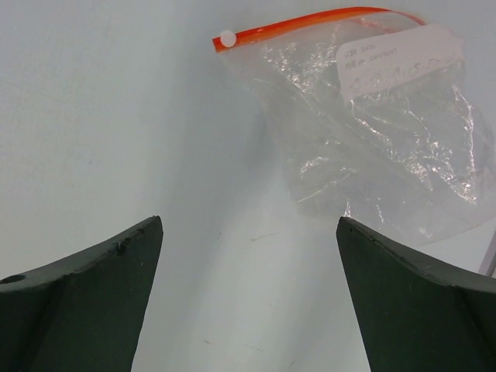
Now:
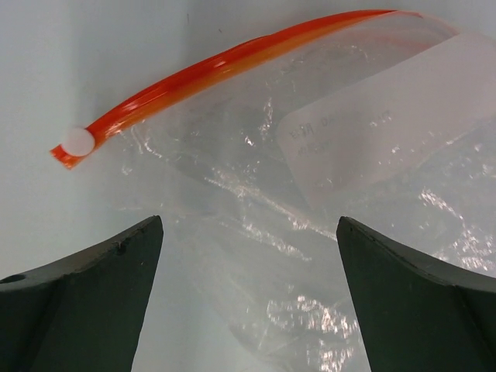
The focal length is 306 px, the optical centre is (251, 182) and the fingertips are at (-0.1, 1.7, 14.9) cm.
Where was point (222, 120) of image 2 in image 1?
[306, 45]
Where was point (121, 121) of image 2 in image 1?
[252, 35]
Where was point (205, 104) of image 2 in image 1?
[300, 34]
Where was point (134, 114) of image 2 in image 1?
[259, 34]
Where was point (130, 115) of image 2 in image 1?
[257, 34]
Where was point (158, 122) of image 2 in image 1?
[272, 39]
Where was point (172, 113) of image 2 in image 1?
[281, 36]
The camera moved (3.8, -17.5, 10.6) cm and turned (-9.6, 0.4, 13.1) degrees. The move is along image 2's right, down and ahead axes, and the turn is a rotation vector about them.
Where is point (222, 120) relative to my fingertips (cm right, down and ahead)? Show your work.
In image 1: (306, 45)
Lens distortion: small
Without the rotation = (306, 45) rotated by (9.6, -0.4, -13.1) degrees = (267, -32)
Shift in y = -32 − 120 = -152 px
Pixels from centre = -32 − 182 = -214 px
Depth = (focal length × move down − pixels from centre × move ahead) / shift = (306 × (-17.5) − (-214) × 10.6) / (-152) = (-5355 − (-2268.4)) / (-152) = -3086.6 / (-152) = 20.3 cm
Right of the camera = (x − centre x) × depth / focal length = (222 − 251) × 20.3 / 306 = -1.9 cm
Down from the camera = (y − centre y) × depth / focal length = (120 − 182) × 20.3 / 306 = -4.1 cm
From the fingertips = (right, down, depth) − fingertips = (-1.9, -4.1, 20.3) − (-0.1, 1.7, 14.9) = (-1.8, -5.8, 5.4) cm
Would the fingertips close on that exact spot? no
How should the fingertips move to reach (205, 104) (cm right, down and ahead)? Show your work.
In image 1: (300, 34)
Lens distortion: small
Without the rotation = (300, 34) rotated by (9.6, -0.4, -13.1) degrees = (258, -43)
Shift in y = -43 − 104 = -147 px
Pixels from centre = -43 − 182 = -225 px
Depth = (focal length × move down − pixels from centre × move ahead) / shift = (306 × (-17.5) − (-225) × 10.6) / (-147) = (-5355 − (-2385)) / (-147) = -2970 / (-147) = 20.2 cm
Right of the camera = (x − centre x) × depth / focal length = (205 − 251) × 20.2 / 306 = -3.0 cm
Down from the camera = (y − centre y) × depth / focal length = (104 − 182) × 20.2 / 306 = -5.1 cm
From the fingertips = (right, down, depth) − fingertips = (-3.0, -5.1, 20.2) − (-0.1, 1.7, 14.9) = (-2.9, -6.8, 5.3) cm
Would the fingertips close on that exact spot? no
